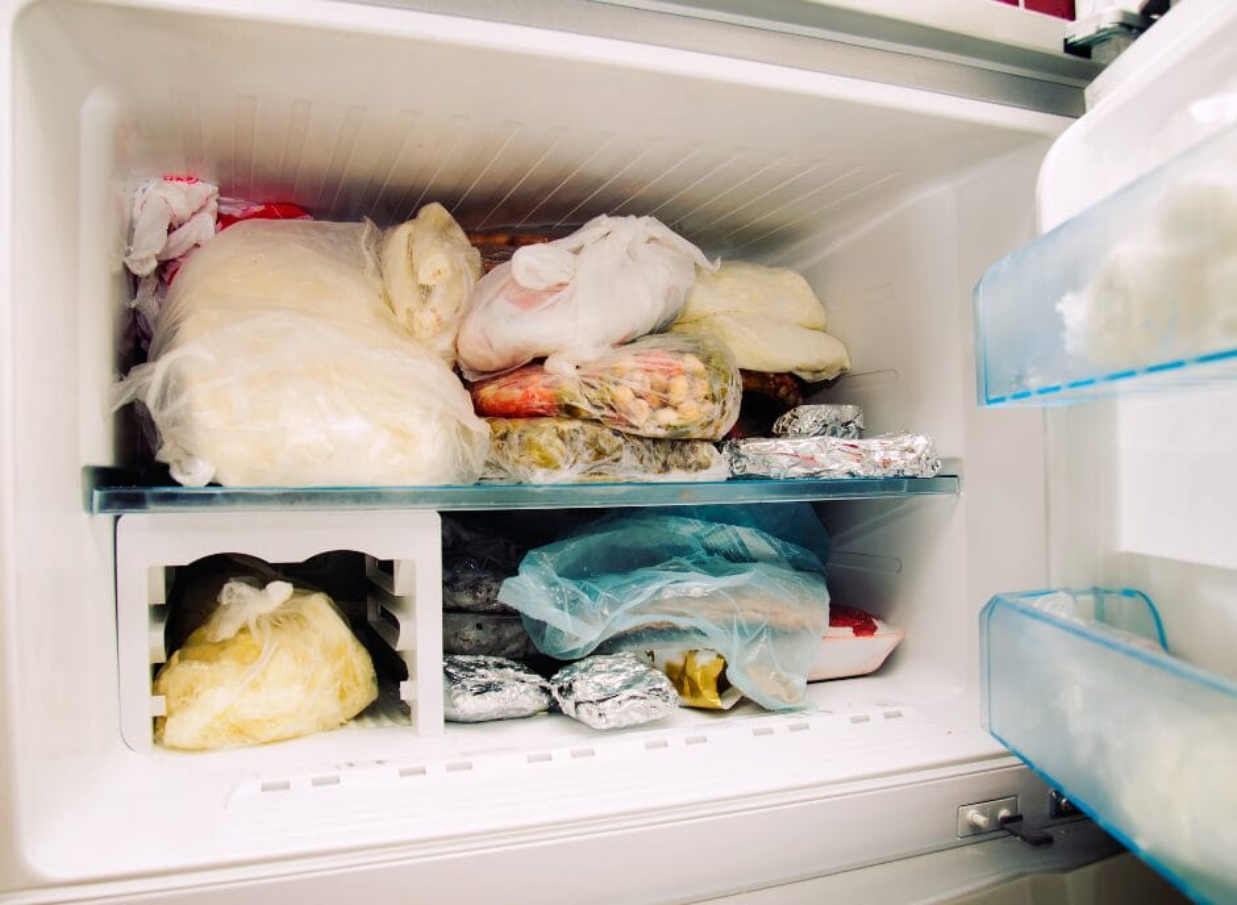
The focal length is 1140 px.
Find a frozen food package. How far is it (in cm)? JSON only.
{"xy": [298, 370], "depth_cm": 63.1}
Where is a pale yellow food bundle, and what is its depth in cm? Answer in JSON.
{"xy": [262, 672], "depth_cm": 64.3}
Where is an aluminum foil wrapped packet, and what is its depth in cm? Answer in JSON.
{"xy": [833, 457], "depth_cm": 72.5}
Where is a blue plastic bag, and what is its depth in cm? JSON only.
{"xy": [681, 596], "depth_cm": 74.0}
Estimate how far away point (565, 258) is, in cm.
71.7
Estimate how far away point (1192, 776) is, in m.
0.458
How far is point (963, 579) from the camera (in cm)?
74.2
